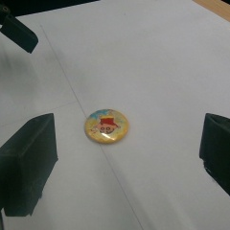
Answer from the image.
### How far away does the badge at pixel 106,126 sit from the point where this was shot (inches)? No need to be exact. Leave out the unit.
8

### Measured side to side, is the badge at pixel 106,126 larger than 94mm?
No

